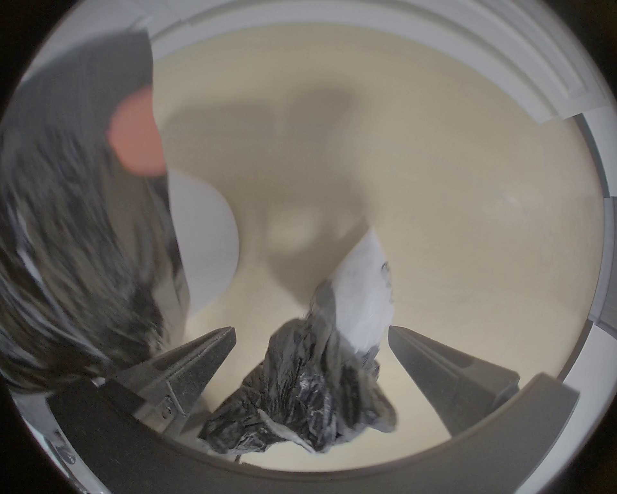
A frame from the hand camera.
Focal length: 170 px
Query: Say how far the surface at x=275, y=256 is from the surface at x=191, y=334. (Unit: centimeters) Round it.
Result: 22 cm
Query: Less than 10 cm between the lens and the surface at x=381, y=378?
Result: no
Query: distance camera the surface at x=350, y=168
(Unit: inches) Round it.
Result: 7 in
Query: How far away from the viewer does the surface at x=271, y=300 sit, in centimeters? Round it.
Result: 21 cm
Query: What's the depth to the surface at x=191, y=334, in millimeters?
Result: 237 mm
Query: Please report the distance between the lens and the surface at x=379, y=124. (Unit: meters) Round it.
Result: 0.17 m
